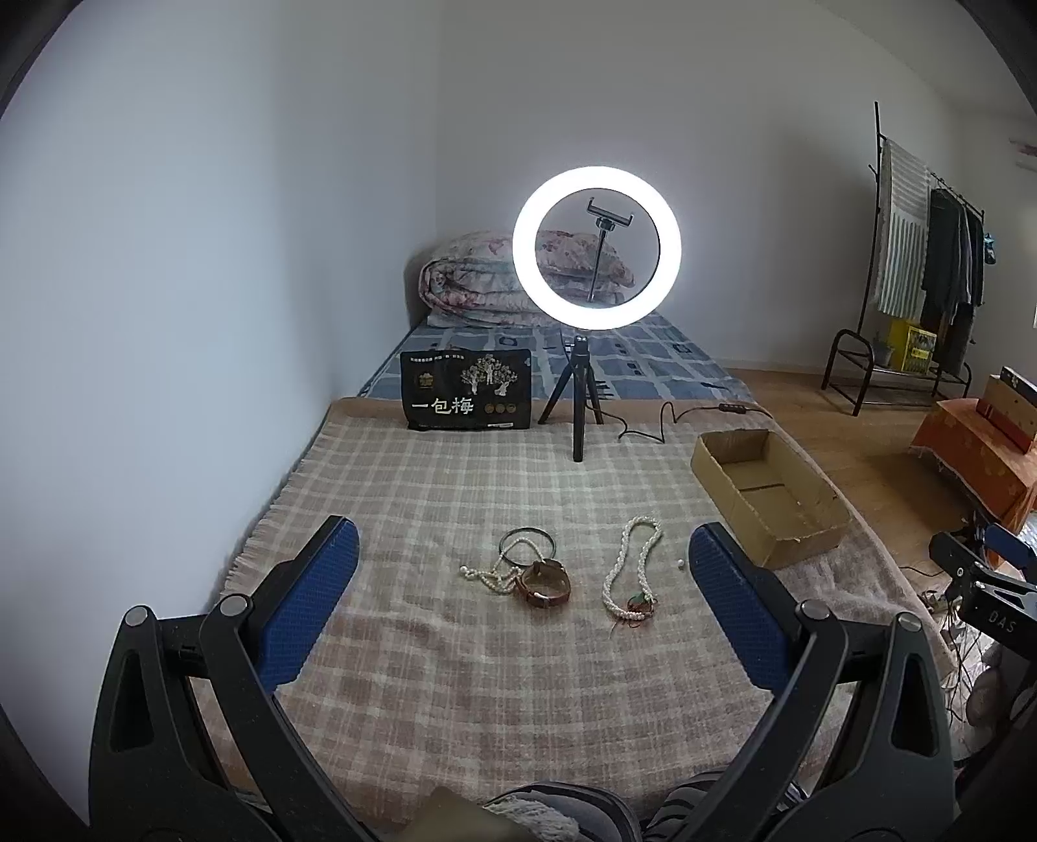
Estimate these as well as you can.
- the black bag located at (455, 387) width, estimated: 5.8 inches
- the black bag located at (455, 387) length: 9.3 inches
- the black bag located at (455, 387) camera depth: 28.1 inches
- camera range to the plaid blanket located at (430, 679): 12.5 inches
